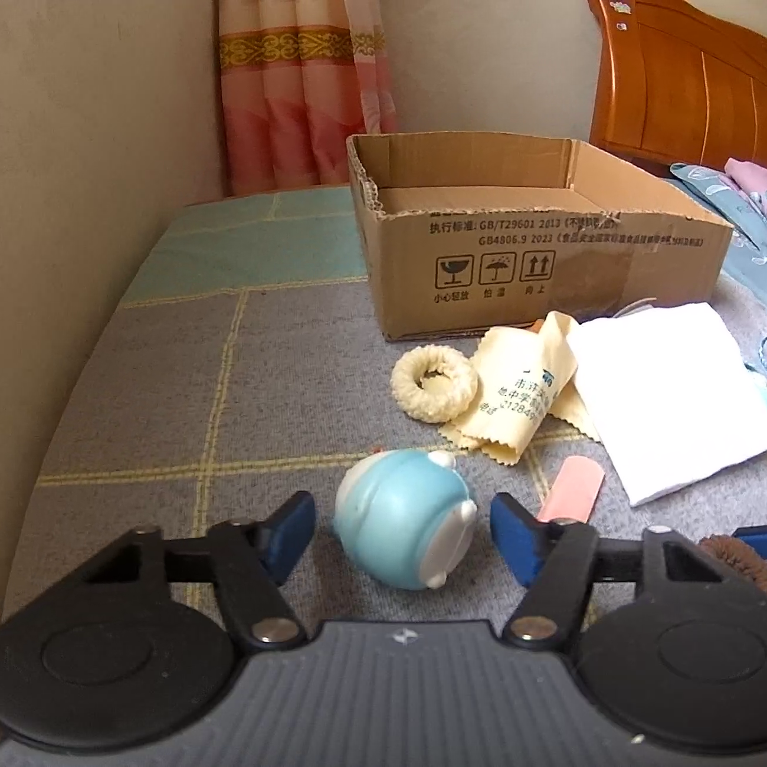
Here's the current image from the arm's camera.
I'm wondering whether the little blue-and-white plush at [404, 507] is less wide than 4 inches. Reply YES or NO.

YES

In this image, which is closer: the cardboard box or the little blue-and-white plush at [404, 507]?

the little blue-and-white plush

